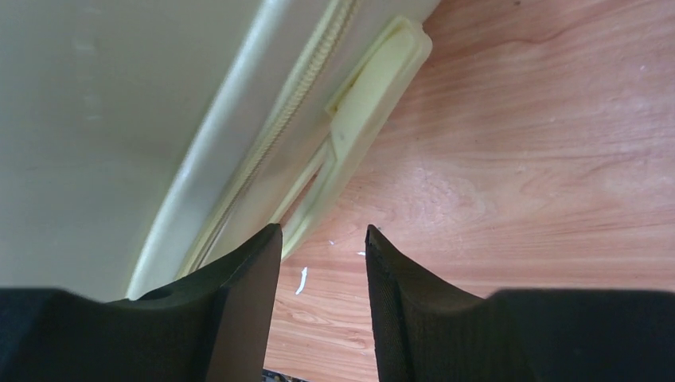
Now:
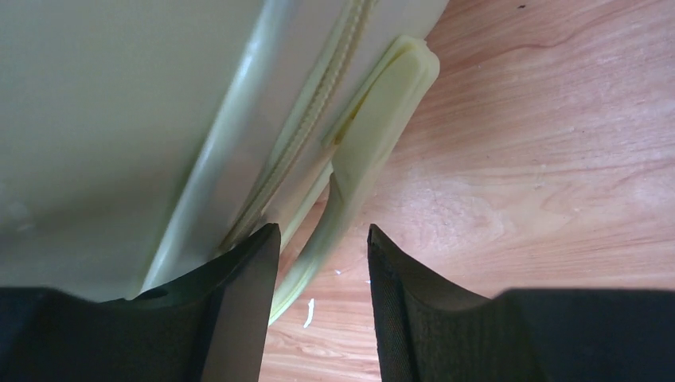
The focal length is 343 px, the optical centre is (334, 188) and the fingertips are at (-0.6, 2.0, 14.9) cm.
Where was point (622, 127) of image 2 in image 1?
[597, 121]
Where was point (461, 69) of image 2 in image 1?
[458, 58]
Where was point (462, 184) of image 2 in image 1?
[451, 165]
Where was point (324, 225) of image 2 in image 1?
[317, 183]
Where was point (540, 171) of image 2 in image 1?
[521, 157]
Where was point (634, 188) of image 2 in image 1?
[604, 177]
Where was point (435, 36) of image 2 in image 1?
[436, 25]
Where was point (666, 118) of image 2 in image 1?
[635, 115]
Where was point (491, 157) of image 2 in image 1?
[479, 141]
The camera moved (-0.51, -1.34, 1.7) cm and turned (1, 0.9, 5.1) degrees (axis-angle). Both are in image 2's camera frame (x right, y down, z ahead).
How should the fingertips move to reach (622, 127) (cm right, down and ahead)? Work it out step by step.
Match in image 1: (597, 121)
Lens distortion: small
With the camera's turn undone = (597, 121) rotated by (-1, -0.9, -5.1) degrees = (581, 105)
Disparity in x = 581 - 622 = -41 px
Pixels from centre = 581 - 334 = 247 px
Depth = (focal length * move right - pixels from centre * move ahead) / disparity = (343 * (-0.51) - 247 * 1.7) / (-41) = (-174.93 - 419.9) / (-41) = -594.83 / (-41) = 14.5 cm
Right of the camera: about 12.4 cm
Down from the camera: about -2.6 cm
From the fingertips = (right, down, depth) - fingertips = (12.4, -2.6, 14.5) - (-0.6, 2.0, 14.9) = (13.0, -4.6, -0.4) cm
Between the fingers? no
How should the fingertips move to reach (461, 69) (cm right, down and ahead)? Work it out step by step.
Match in image 1: (458, 58)
Lens distortion: small
With the camera's turn undone = (458, 58) rotated by (-1, -0.9, -5.1) degrees = (440, 55)
Disparity in x = 440 - 461 = -21 px
Pixels from centre = 440 - 334 = 106 px
Depth = (focal length * move right - pixels from centre * move ahead) / disparity = (343 * (-0.51) - 106 * 1.7) / (-21) = (-174.93 - 180.2) / (-21) = -355.13 / (-21) = 16.9 cm
Right of the camera = (x - centre x) * depth / focal length = (461 - 334) * 16.9 / 343 = 6.3 cm
Down from the camera = (y - centre y) * depth / focal length = (69 - 188) * 16.9 / 343 = -5.9 cm
From the fingertips = (right, down, depth) - fingertips = (6.3, -5.9, 16.9) - (-0.6, 2.0, 14.9) = (6.9, -7.9, 2.0) cm
Between the fingers? no
